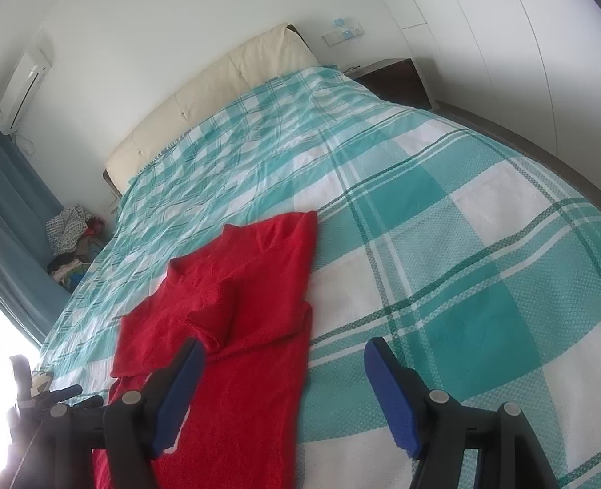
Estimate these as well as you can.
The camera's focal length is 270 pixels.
Range to the headboard located at (209, 97)?
A. 140.2 centimetres
B. 215.5 centimetres
A
What depth would a depth sensor at the camera report for point (243, 213)?
A. 49.7 centimetres
B. 104.0 centimetres
C. 71.9 centimetres
A
I need to know: is point (211, 49) nearer the camera than point (456, 341) is?
A. Yes
B. No
B
Check if point (239, 481) is closer to camera than point (394, 239).
A. Yes
B. No
A
